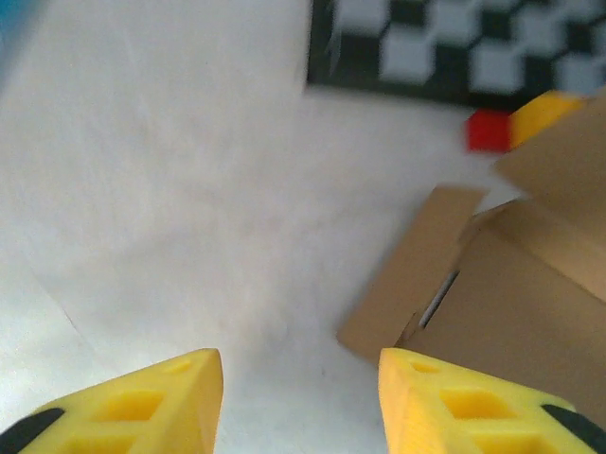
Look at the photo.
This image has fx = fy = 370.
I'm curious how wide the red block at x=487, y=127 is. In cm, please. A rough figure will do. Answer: 4 cm
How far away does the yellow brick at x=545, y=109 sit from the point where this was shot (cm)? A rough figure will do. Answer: 29 cm
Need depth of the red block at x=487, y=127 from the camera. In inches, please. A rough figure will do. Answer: 13 in
